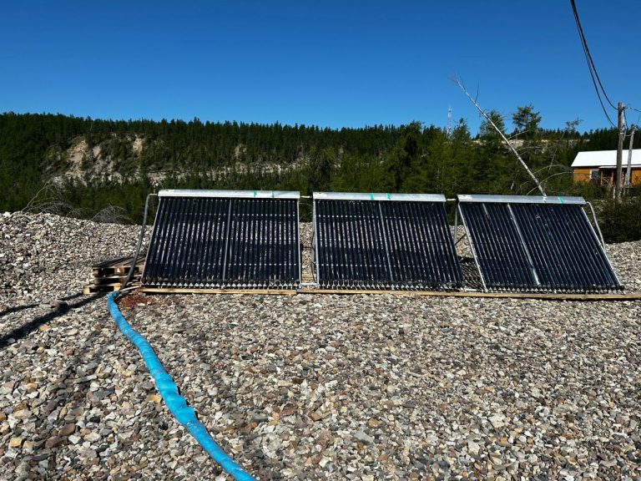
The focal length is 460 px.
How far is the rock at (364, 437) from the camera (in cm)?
448.0
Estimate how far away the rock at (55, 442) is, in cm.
431.6
